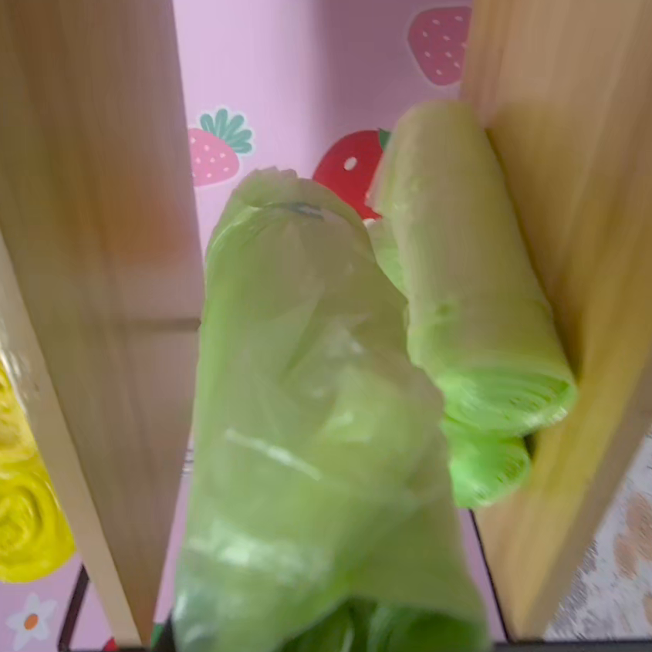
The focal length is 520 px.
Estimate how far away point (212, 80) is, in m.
0.454
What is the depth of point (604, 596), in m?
0.454
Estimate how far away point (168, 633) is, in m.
0.067
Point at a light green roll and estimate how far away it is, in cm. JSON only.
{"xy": [481, 331], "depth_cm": 17.0}
